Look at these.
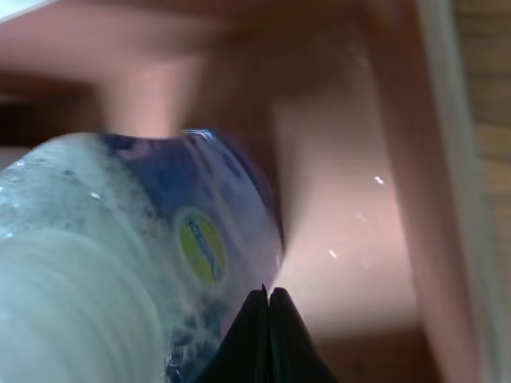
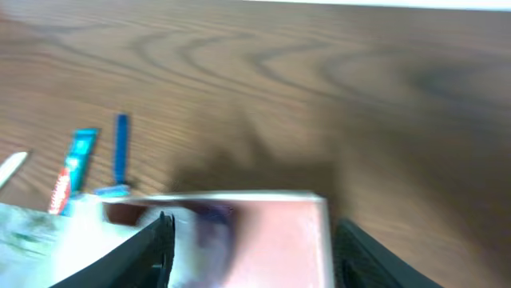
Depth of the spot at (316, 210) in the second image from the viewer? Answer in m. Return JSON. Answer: {"estimate_m": 0.27}
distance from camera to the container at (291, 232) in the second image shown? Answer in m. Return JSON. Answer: {"estimate_m": 0.26}
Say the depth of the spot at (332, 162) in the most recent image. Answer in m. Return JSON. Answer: {"estimate_m": 0.28}
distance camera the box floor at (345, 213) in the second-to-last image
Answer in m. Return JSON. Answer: {"estimate_m": 0.16}
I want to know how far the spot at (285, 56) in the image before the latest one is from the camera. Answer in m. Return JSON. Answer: {"estimate_m": 0.16}
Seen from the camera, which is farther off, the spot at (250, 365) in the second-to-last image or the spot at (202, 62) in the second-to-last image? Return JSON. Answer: {"estimate": "spot at (202, 62) in the second-to-last image"}
